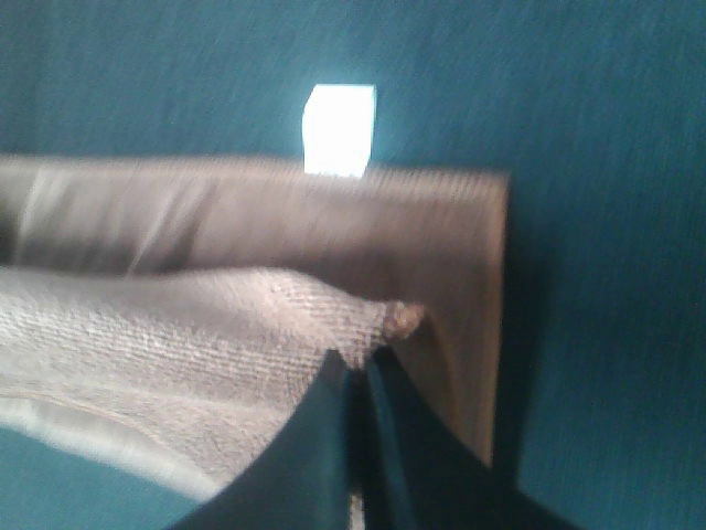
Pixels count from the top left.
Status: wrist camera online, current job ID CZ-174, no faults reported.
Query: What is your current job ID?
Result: My current job ID is CZ-174.
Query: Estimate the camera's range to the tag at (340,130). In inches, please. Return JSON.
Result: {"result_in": 8.5}
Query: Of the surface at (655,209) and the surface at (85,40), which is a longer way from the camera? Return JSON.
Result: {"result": "surface at (85,40)"}
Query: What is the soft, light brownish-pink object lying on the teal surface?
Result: A folded cloth
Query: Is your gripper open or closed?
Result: Closed
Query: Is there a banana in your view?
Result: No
